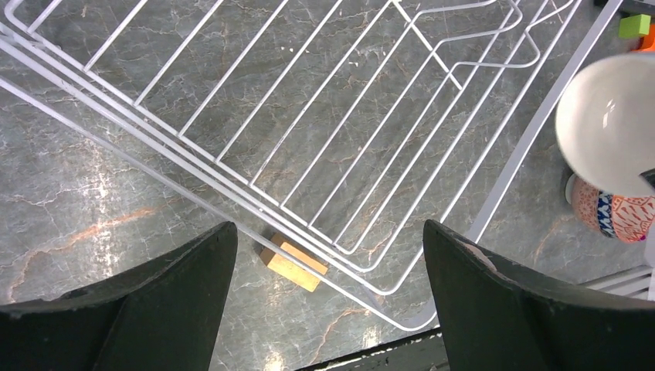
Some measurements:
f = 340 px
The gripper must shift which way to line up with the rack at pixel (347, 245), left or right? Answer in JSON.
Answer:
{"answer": "right"}
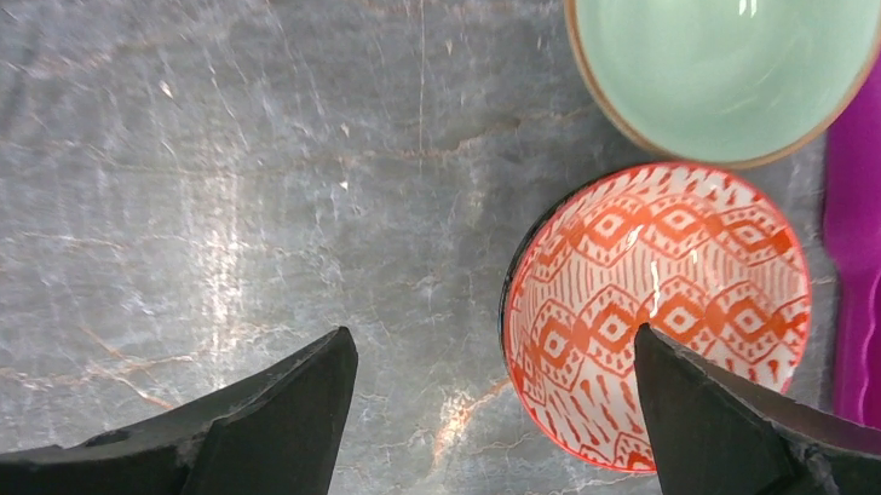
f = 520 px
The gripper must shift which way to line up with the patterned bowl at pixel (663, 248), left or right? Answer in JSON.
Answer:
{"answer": "right"}
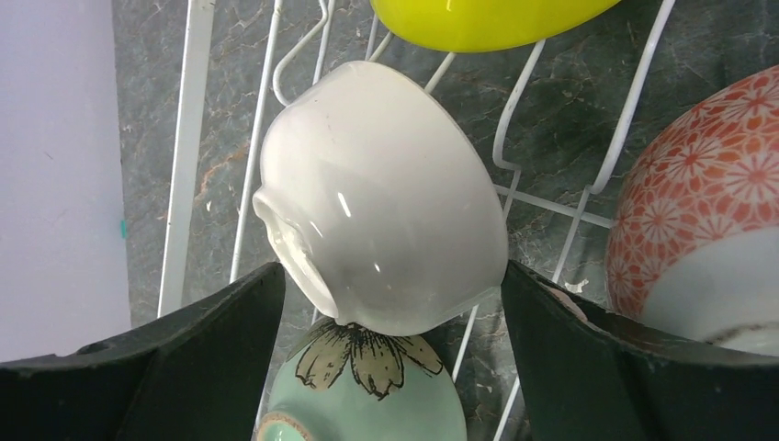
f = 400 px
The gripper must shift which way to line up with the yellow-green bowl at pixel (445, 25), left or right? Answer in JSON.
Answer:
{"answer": "right"}
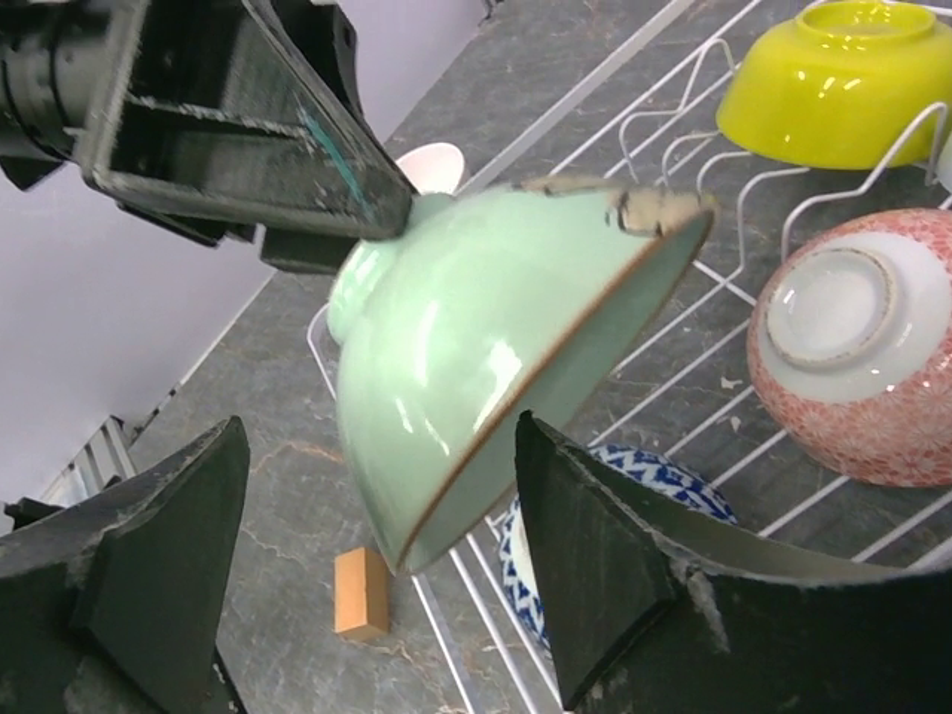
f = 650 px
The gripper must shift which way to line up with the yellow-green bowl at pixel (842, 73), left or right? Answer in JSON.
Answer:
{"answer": "right"}
